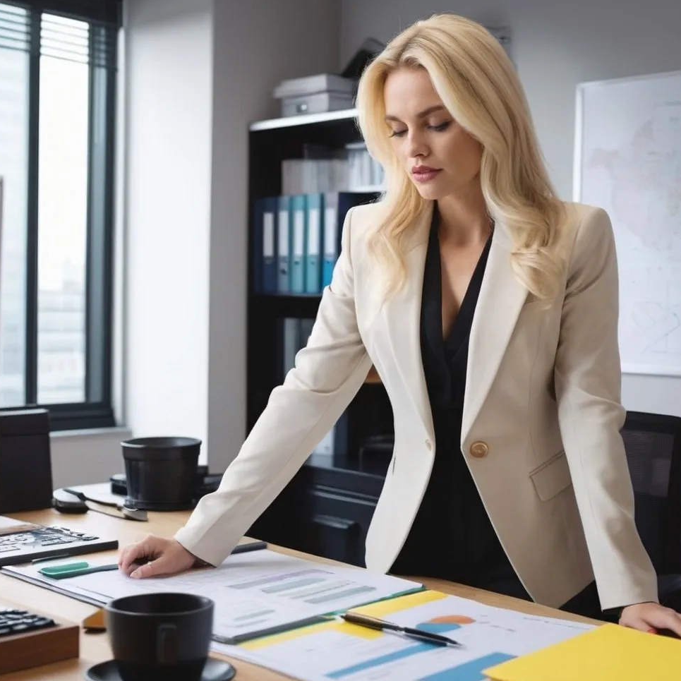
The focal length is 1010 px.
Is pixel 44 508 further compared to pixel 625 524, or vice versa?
pixel 44 508

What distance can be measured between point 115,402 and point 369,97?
2.55 metres

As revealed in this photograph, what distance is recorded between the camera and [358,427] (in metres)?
3.53

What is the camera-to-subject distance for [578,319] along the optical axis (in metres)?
1.62

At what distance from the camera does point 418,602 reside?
1.32 metres

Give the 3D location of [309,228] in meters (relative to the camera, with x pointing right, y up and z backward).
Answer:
(-0.11, 0.40, -3.62)

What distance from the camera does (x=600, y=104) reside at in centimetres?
320

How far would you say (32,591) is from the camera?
1.36 metres

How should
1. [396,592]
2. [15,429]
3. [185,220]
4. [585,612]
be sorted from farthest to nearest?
[185,220] → [15,429] → [585,612] → [396,592]

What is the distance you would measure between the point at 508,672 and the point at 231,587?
48 cm

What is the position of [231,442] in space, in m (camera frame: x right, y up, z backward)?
(-0.41, -0.39, -3.81)

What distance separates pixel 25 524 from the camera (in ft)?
5.72

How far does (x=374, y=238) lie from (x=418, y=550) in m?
0.55

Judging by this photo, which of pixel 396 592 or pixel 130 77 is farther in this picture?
pixel 130 77

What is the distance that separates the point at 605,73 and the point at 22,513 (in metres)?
2.26

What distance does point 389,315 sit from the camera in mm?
1717

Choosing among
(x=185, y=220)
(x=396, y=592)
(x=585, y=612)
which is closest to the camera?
(x=396, y=592)

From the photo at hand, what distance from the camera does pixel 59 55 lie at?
12.8 ft

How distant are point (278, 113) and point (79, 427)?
1457 millimetres

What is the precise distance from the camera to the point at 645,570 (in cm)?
147

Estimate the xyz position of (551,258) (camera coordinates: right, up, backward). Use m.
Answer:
(0.34, 0.13, -1.62)

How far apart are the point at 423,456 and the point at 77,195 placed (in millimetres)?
2770

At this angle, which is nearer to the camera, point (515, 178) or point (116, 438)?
point (515, 178)
